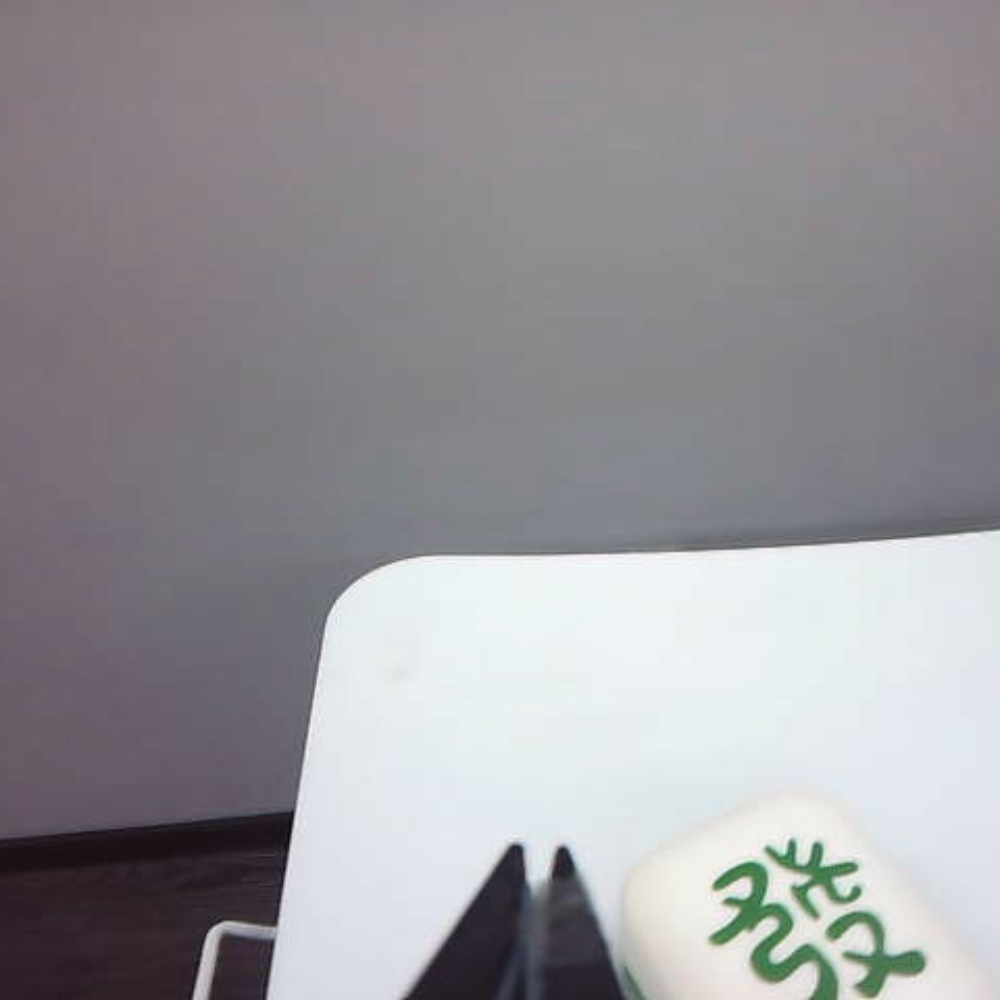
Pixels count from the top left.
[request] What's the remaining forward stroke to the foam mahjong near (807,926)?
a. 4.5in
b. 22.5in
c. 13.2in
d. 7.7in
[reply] a
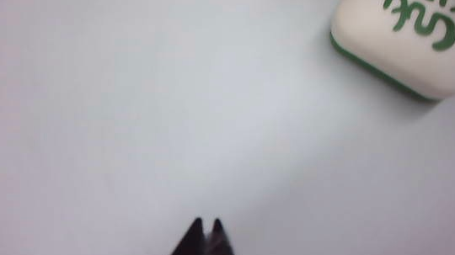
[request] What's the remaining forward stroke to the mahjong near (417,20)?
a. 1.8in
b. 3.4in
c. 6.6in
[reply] c
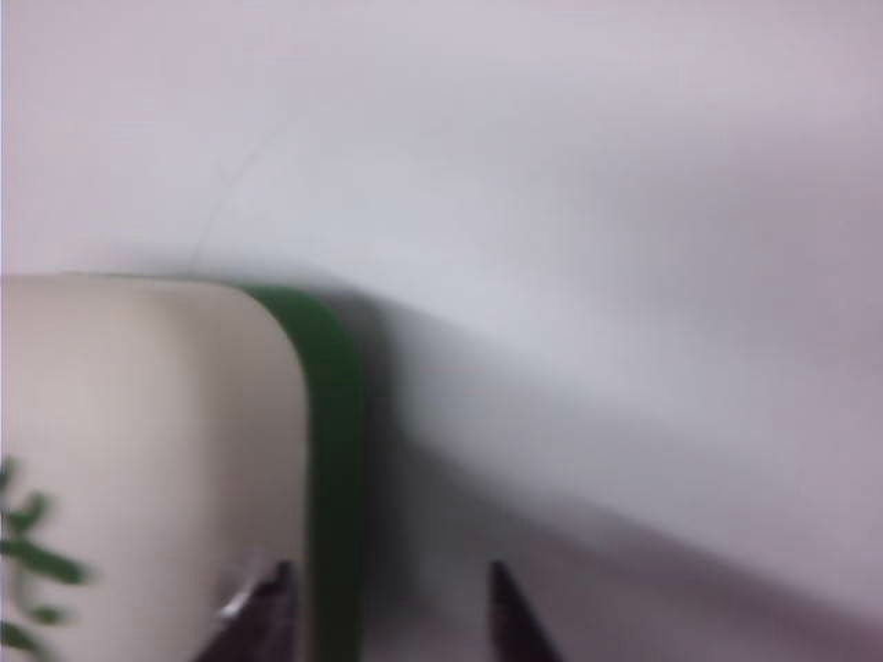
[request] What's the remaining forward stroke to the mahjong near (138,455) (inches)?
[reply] 0.4in
